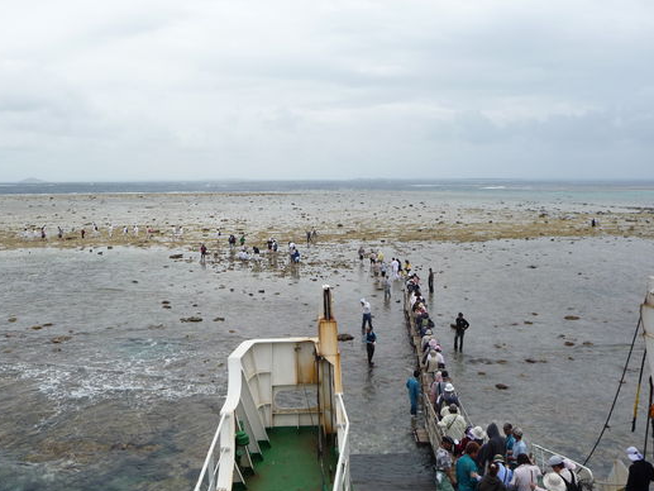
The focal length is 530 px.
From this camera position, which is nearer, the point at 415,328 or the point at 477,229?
the point at 415,328

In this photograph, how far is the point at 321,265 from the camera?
4163cm

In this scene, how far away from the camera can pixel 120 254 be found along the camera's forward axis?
46617 mm

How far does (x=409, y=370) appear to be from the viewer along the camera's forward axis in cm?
1952

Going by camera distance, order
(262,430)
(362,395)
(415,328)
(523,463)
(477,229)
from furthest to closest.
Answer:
(477,229), (415,328), (362,395), (262,430), (523,463)

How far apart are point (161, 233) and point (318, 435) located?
53.3m

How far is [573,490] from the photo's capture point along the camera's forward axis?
870 centimetres

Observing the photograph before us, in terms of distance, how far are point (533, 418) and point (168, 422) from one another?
35.2ft

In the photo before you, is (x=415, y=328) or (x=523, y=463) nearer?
(x=523, y=463)

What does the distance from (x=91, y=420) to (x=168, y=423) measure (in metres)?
2.40

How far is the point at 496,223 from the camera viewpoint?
72.9 metres

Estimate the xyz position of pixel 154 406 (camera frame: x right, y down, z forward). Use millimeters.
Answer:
(-5500, 5153, 16814)

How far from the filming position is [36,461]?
13670 mm

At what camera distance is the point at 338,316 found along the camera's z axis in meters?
26.8

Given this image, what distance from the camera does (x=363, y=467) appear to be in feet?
42.2

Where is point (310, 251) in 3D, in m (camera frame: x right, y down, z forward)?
(-1.53, 0.53, 48.54)

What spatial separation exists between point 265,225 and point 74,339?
4820cm

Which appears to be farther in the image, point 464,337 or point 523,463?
point 464,337

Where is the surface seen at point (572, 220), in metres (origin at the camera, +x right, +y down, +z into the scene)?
(34.31, -3.46, 74.91)

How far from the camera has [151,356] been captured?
70.5 feet

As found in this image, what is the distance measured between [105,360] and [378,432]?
12.0 meters

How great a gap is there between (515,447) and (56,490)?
1043 cm

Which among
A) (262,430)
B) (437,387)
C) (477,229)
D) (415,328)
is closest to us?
(262,430)
